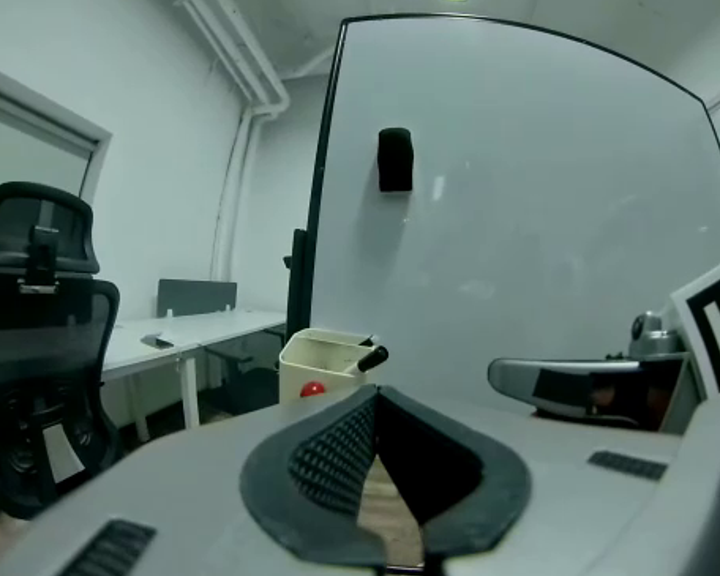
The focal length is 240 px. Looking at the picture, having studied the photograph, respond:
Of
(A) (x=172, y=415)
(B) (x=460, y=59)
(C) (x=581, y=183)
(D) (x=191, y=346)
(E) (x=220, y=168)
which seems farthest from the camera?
(E) (x=220, y=168)

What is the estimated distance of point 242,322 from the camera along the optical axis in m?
1.582

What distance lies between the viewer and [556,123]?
1.004 ft

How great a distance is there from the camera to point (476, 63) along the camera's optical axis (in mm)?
332

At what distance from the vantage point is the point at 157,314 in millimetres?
1311

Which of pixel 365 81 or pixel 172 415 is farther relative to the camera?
pixel 172 415

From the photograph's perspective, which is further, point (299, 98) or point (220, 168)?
point (299, 98)

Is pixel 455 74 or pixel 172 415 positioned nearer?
pixel 455 74

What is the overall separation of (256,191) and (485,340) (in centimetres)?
243.0

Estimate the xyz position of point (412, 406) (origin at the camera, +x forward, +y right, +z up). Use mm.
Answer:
(89, 21, -47)

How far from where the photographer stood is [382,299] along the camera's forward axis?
1.226ft

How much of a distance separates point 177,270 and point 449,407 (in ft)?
6.895

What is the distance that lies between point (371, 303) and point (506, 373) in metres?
0.250

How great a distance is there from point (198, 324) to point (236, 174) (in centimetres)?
148.1

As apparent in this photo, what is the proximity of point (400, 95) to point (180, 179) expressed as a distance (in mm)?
1876

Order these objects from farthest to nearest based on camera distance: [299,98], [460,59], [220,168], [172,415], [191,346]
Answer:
[299,98] > [220,168] > [172,415] > [191,346] > [460,59]

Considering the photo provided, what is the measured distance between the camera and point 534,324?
0.328m

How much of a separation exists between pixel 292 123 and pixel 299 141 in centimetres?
24.7

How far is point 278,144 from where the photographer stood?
6.918ft

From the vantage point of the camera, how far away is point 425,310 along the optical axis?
0.361m

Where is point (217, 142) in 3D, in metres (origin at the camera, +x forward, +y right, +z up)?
(1.736, -1.291, 1.267)

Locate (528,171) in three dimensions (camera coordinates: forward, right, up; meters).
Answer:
(0.323, 0.285, 0.196)

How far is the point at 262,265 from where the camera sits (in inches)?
85.27
